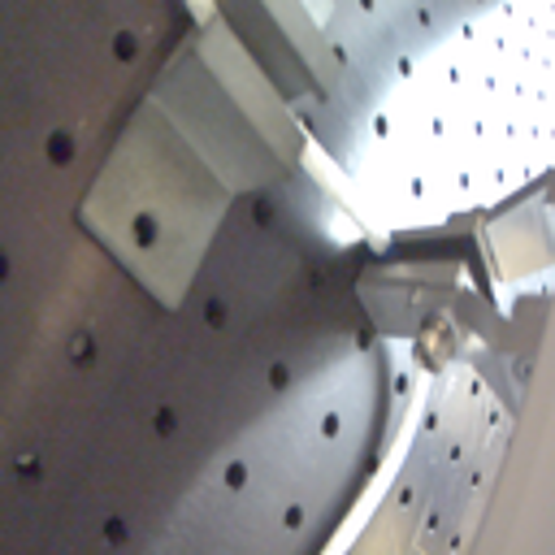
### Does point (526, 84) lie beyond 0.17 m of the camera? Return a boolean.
true

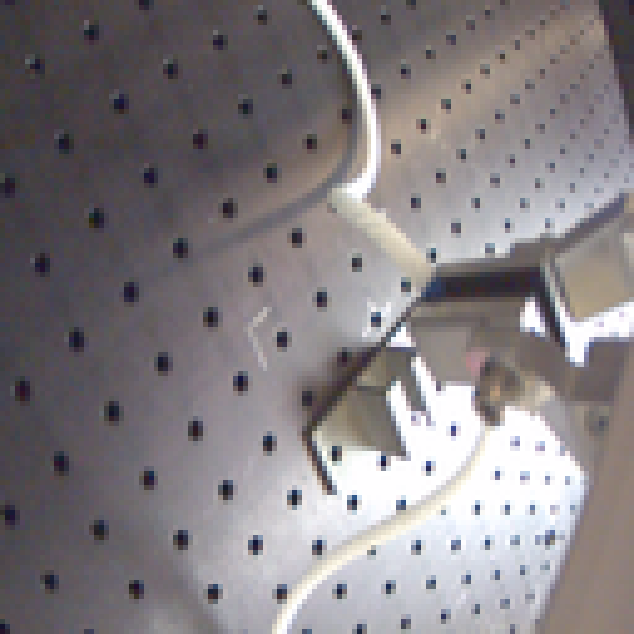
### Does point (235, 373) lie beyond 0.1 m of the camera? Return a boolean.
true

